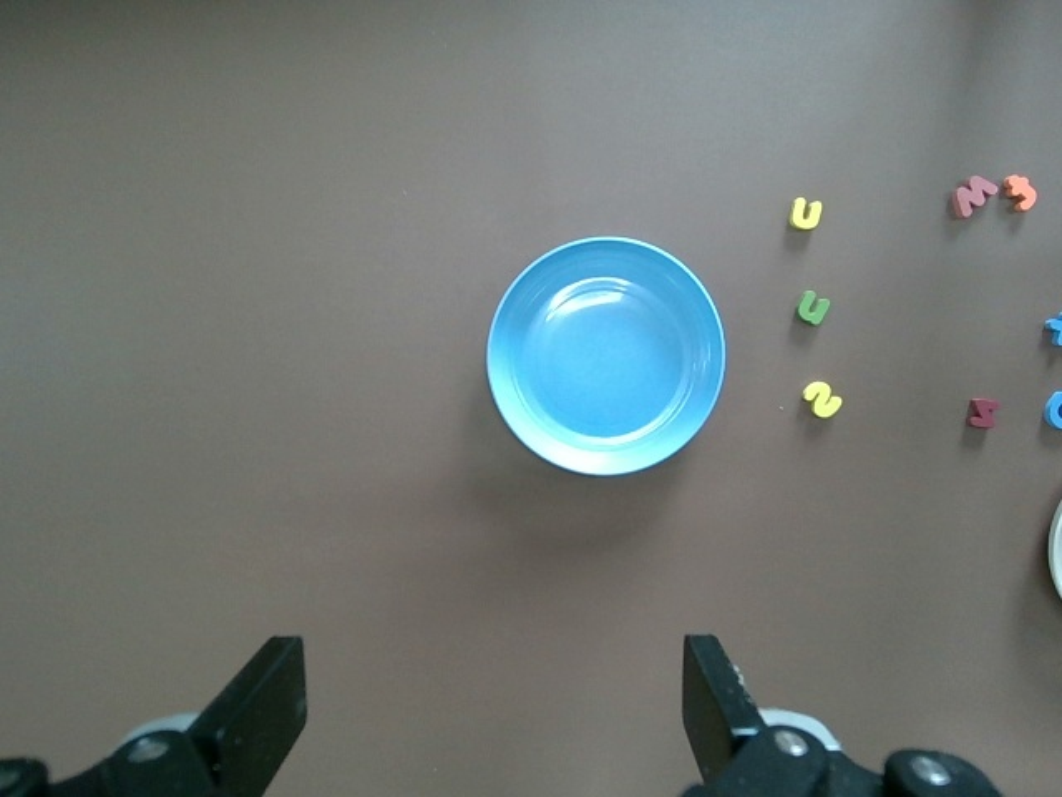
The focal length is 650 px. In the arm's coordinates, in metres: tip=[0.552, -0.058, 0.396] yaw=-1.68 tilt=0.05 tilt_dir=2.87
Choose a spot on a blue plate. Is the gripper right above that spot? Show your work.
Blue plate: at (606, 349)
Going straight down, the gripper lands at: (528, 416)
Offset right in the picture ≈ 0.067 m
Offset up in the picture ≈ 0.055 m
Picture right, in the arm's axes = (cos(yaw), sin(yaw)) = (cos(-1.68), sin(-1.68)) = (-0.109, -0.994)
Picture up, in the arm's axes = (-sin(yaw), cos(yaw)) = (0.994, -0.109)
Move = offset right × picture right + offset up × picture up = 0.067 × (-0.109, -0.994) + 0.055 × (0.994, -0.109) = (0.047, -0.073) m
New position = tip + move = (0.552, -0.058) + (0.047, -0.073) = (0.599, -0.131) m
Distance to move = √(0.047² + (-0.073)²) = 0.087 m
Lined up (within 0.02 m)? 0.087 ≥ 0.02, so no
